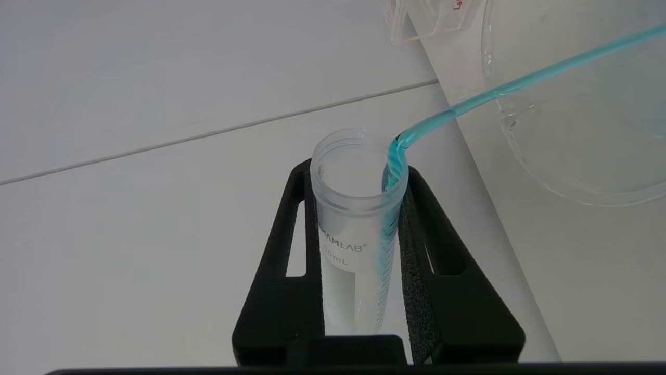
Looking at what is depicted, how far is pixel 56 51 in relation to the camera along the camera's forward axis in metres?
0.429

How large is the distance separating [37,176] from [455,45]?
47.8cm

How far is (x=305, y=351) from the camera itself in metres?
0.061

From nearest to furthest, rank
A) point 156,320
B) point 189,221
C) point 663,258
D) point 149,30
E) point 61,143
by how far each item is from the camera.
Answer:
point 663,258, point 156,320, point 189,221, point 61,143, point 149,30

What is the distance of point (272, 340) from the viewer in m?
0.065

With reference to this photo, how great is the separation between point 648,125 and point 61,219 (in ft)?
1.654

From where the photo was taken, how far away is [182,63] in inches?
16.57

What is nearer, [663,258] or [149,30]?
[663,258]

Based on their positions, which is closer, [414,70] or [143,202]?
[143,202]

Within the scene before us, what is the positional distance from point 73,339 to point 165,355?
9.2cm

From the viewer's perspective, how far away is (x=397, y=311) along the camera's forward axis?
0.322 m

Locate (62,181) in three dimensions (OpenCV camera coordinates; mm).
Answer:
(-297, -4, 369)

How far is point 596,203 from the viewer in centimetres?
24.9

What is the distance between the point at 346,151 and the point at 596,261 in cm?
25.3

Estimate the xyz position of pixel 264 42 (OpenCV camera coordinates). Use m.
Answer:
(-0.085, -0.184, 0.433)

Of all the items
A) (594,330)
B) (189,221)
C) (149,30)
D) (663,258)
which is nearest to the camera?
(663,258)

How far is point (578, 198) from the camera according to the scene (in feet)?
0.861

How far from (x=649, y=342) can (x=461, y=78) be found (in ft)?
0.878

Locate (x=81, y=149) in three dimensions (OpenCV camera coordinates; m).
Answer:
(-0.285, -0.041, 0.382)

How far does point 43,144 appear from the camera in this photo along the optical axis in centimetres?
38.5

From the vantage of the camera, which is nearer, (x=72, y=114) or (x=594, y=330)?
(x=594, y=330)

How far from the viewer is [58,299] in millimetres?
327

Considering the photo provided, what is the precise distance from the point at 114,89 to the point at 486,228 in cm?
46.2
